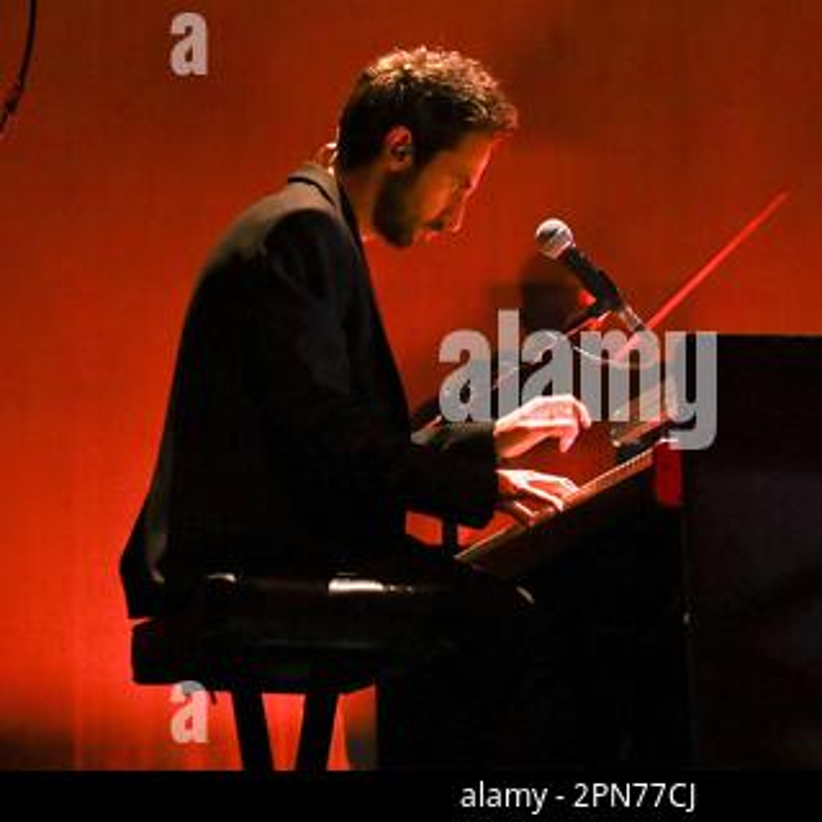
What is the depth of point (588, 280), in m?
5.250
